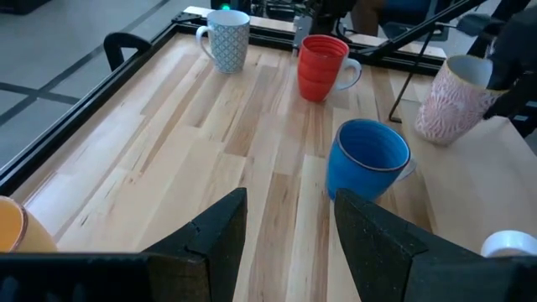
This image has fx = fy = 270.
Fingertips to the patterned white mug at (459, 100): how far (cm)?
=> 35 centimetres
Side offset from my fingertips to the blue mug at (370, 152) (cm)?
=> right: 12 centimetres
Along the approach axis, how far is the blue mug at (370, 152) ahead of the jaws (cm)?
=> 25 centimetres
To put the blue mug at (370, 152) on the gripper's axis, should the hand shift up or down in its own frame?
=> down
